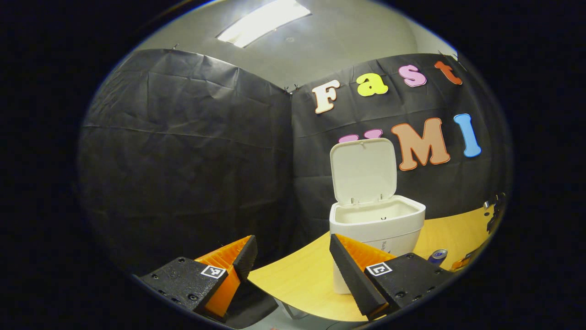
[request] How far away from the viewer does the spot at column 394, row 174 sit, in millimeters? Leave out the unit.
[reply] 335
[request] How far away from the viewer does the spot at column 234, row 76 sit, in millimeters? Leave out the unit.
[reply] 703
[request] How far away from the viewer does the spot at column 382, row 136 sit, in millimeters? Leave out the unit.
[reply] 710
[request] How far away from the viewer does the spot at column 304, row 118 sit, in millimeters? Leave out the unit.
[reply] 1143
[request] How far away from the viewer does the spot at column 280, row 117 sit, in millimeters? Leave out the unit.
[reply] 1094
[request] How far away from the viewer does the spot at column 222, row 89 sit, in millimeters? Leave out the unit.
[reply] 635
